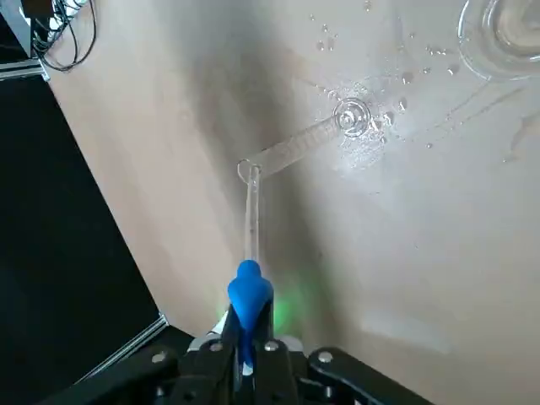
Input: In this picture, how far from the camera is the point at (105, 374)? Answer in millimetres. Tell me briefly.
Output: The camera is separated from the point at (105, 374) by 95 millimetres.
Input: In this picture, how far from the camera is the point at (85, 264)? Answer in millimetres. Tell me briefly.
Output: The camera is separated from the point at (85, 264) by 1331 millimetres.
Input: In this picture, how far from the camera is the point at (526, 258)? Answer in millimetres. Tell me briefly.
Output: The camera is separated from the point at (526, 258) by 432 millimetres.
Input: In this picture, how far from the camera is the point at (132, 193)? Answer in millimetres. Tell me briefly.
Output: The camera is separated from the point at (132, 193) by 1173 millimetres.
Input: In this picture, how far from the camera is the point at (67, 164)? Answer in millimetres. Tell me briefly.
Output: The camera is separated from the point at (67, 164) by 1288 millimetres.
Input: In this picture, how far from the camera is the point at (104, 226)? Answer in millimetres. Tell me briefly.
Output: The camera is separated from the point at (104, 226) by 1387 millimetres.
